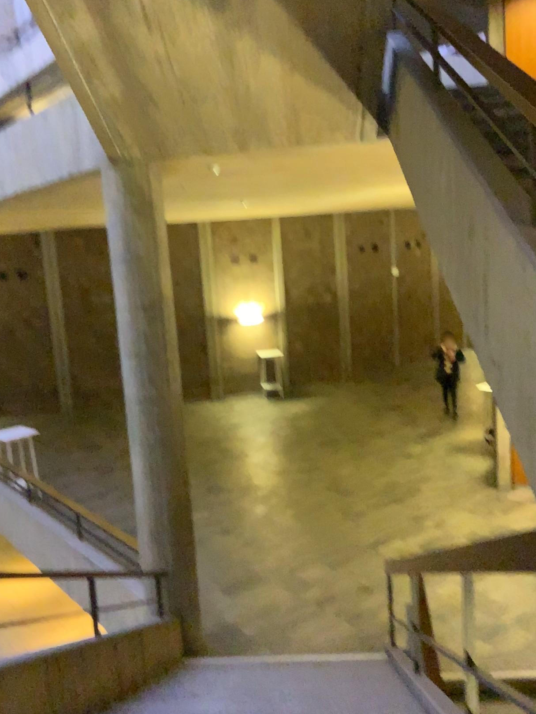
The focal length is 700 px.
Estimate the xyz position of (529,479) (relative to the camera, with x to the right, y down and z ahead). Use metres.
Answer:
(0.93, 0.44, 2.52)

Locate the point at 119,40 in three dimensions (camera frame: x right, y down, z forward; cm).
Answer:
(-98, -209, 460)

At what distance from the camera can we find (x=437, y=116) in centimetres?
391

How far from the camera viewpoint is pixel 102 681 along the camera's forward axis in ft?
13.8

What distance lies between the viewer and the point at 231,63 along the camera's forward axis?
16.0ft

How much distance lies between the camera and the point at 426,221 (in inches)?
173

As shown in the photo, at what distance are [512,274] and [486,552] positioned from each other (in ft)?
3.43

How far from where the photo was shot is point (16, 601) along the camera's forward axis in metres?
3.31

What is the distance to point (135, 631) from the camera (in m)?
4.87

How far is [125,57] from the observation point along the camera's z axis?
474 centimetres

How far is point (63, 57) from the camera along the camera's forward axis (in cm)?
476

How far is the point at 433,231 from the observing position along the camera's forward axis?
432 cm

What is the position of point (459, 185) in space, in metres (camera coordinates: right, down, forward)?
(0.88, -0.79, 3.23)

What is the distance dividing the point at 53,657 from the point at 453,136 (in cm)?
328

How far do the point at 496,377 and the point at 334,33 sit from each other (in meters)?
2.88
